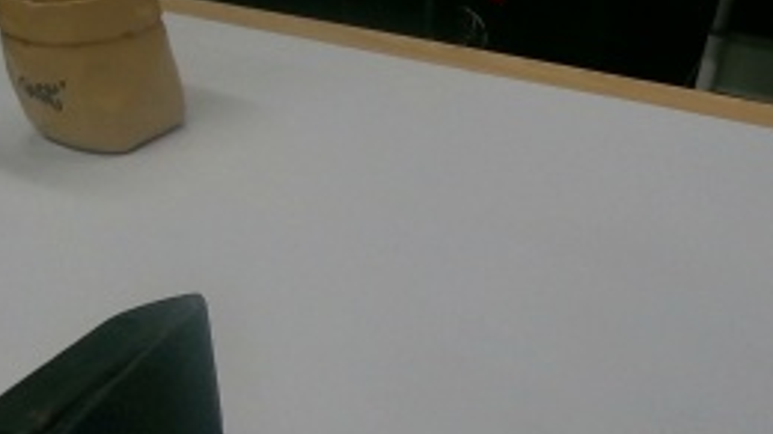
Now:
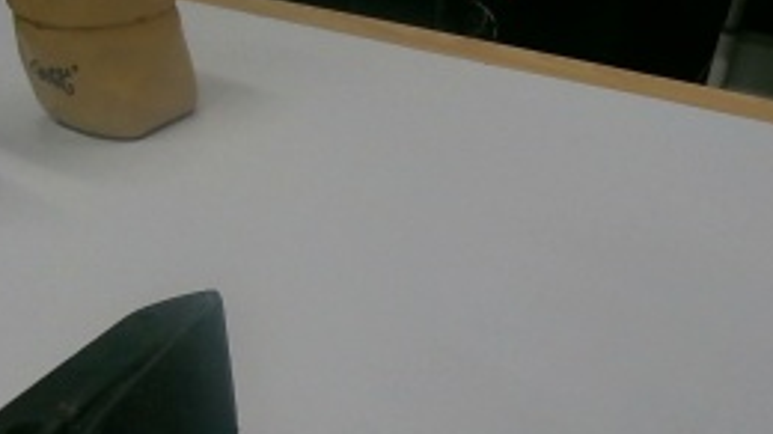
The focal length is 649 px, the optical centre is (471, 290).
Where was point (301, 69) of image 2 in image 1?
[289, 80]
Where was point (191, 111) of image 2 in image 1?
[179, 124]
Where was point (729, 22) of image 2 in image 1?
[717, 24]
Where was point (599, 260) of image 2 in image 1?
[585, 264]
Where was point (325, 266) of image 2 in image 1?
[314, 275]
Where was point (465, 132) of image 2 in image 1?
[452, 139]
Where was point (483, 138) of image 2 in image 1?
[470, 145]
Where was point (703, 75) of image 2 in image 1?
[691, 78]
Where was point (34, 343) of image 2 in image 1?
[24, 358]
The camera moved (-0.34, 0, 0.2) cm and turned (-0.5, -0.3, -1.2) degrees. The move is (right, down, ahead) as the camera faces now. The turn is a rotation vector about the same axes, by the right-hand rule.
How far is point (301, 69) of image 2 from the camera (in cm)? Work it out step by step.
Same point in image 1: (289, 80)
Lens distortion: small
Without the rotation = (289, 80) rotated by (0.5, 0.3, 1.2) degrees = (297, 70)
Parallax in x = 297 - 301 = -4 px, too small to triangulate
Depth ≈ 41.3 cm
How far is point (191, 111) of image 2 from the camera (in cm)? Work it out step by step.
Same point in image 1: (179, 124)
Lens distortion: small
Without the rotation = (179, 124) rotated by (0.5, 0.3, 1.2) degrees = (186, 112)
Parallax in x = 186 - 191 = -5 px, too small to triangulate
Depth ≈ 35.7 cm
